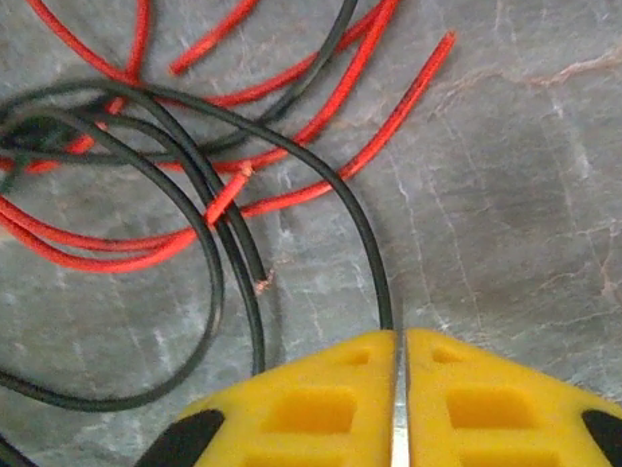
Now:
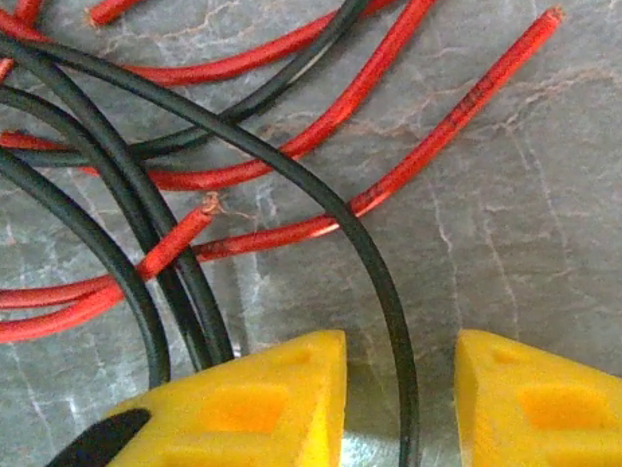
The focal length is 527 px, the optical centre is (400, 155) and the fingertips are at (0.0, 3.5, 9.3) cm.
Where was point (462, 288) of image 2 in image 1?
[418, 226]
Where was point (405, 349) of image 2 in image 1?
[381, 275]
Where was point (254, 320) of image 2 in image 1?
[280, 263]
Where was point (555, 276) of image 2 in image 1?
[479, 211]
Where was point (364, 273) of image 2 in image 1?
[351, 222]
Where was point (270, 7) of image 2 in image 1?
[281, 52]
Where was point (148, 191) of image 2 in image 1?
[208, 170]
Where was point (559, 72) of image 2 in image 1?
[467, 73]
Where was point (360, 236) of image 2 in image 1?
[347, 195]
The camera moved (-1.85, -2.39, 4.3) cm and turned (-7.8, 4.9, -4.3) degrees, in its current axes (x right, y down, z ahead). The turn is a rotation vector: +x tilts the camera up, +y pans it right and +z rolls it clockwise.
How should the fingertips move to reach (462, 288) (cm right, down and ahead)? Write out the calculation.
Same point in image 1: (418, 226)
Lens distortion: small
Without the rotation = (418, 226) rotated by (7.8, -4.9, 4.3) degrees = (370, 153)
Shift in y = 153 - 288 = -135 px
Pixels from centre = 153 - 155 = -2 px
Depth = (focal length * move down - pixels from centre * move ahead) / shift = (527 * (-2.39) - (-2) * 4.3) / (-135) = (-1259.53 - (-8.6)) / (-135) = -1250.93 / (-135) = 9.3 cm
Right of the camera = (x - centre x) * depth / focal length = (462 - 400) * 9.3 / 527 = 1.1 cm
Down from the camera = (y - centre y) * depth / focal length = (288 - 155) * 9.3 / 527 = 2.3 cm
Offset = (right, down, depth) - fingertips = (1.1, 2.3, 9.3) - (0.0, 3.5, 9.3) = (1.1, -1.2, 0.0) cm
Would the fingertips close on that exact spot? maybe
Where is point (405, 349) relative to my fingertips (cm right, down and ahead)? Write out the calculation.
Same point in image 1: (381, 275)
Lens distortion: small
Without the rotation = (381, 275) rotated by (7.8, -4.9, 4.3) degrees = (330, 199)
Shift in y = 199 - 349 = -150 px
Pixels from centre = 199 - 155 = 44 px
Depth = (focal length * move down - pixels from centre * move ahead) / shift = (527 * (-2.39) - 44 * 4.3) / (-150) = (-1259.53 - 189.2) / (-150) = -1448.73 / (-150) = 9.7 cm
Right of the camera = (x - centre x) * depth / focal length = (405 - 400) * 9.7 / 527 = 0.1 cm
Down from the camera = (y - centre y) * depth / focal length = (349 - 155) * 9.7 / 527 = 3.6 cm
Offset = (right, down, depth) - fingertips = (0.1, 3.6, 9.7) - (0.0, 3.5, 9.3) = (0.1, 0.1, 0.4) cm
Would the fingertips close on that exact spot? yes
